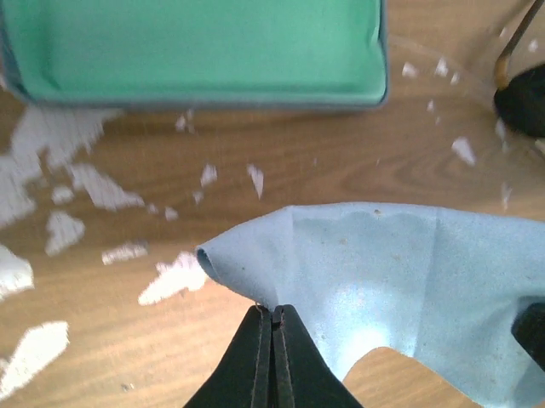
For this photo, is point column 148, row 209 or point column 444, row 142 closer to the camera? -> Point column 148, row 209.
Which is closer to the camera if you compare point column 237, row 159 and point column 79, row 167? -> Point column 79, row 167.
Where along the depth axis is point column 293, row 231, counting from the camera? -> 96 millimetres.
